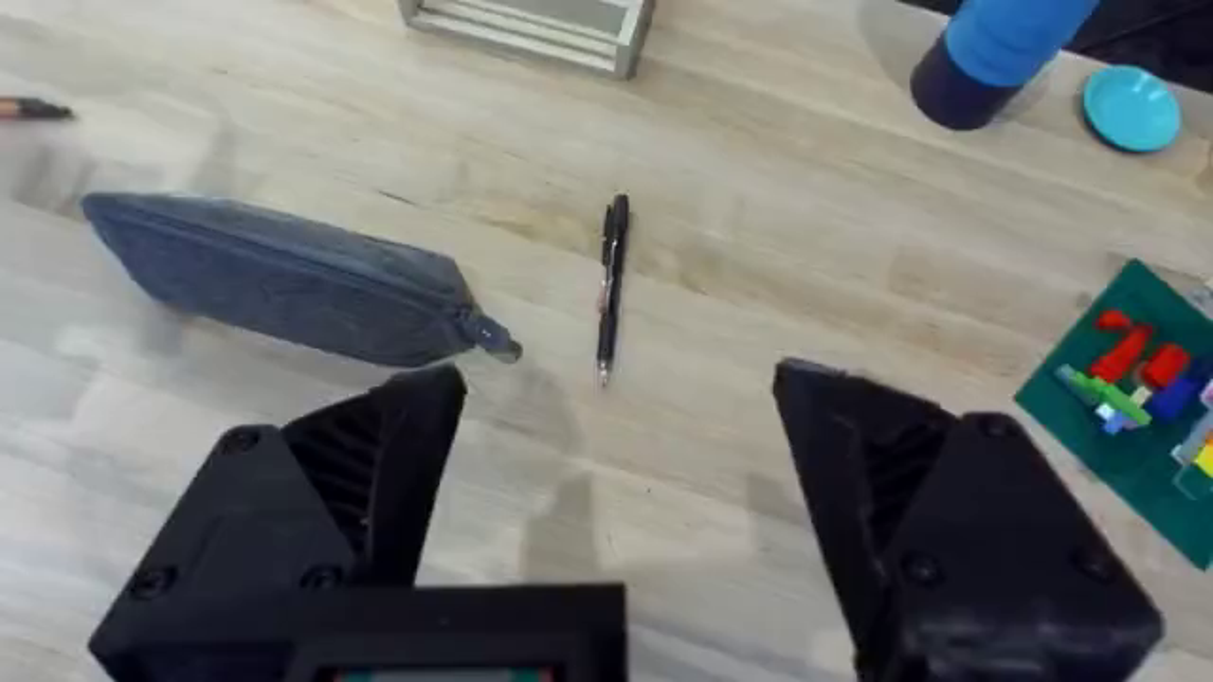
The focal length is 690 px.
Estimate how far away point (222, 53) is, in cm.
53.3
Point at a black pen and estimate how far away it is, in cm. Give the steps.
Position in the image: (616, 224)
Opposite edges: (601, 387), (618, 196)
Span in pixels = sqrt((618 - 601)^2 + (387 - 196)^2) = 192 px
True span: about 14.0 cm
Depth = focal length * true span / span in pixels = 690 * 14.0 / 192 = 50.3 cm
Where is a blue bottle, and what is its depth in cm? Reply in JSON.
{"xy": [1005, 36], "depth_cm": 46.5}
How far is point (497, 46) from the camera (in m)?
0.545
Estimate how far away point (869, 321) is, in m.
0.499
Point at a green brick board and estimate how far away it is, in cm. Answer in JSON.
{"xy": [1126, 457], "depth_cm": 47.5}
